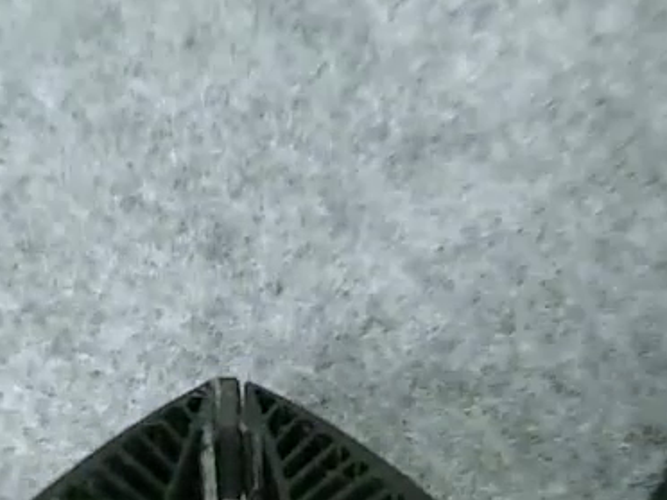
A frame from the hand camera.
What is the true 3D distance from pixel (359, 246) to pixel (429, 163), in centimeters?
2
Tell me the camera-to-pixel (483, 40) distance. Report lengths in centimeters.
15
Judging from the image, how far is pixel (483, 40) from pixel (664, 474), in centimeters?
9
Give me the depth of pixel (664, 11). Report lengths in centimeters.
15
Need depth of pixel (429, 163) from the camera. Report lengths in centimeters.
15
